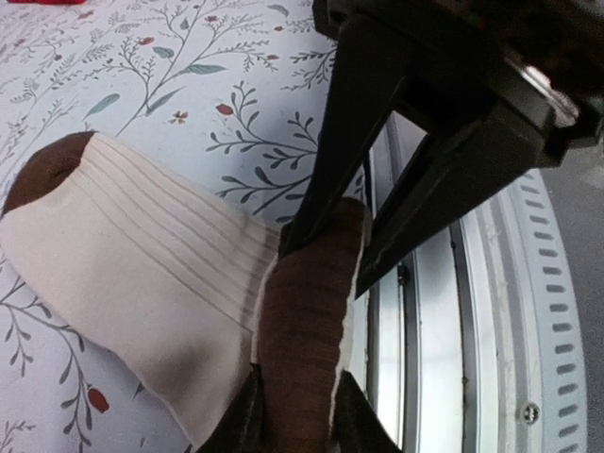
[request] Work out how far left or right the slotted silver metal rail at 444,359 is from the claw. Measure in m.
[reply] Right 0.060 metres
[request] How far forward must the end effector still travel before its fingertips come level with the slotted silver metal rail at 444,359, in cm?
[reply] 1.8 centimetres
